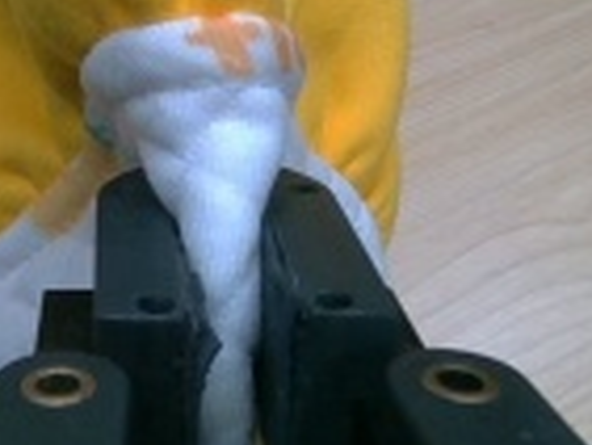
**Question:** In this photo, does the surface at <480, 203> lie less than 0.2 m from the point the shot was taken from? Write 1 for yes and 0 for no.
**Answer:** 0

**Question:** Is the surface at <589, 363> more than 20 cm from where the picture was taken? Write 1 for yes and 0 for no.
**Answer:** 1

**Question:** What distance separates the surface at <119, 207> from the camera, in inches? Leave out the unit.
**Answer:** 3.6

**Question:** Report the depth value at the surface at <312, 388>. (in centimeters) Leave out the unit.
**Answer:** 8.1

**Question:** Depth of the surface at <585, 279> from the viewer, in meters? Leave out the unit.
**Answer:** 0.364

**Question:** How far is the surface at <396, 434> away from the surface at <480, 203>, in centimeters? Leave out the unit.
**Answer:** 30.9

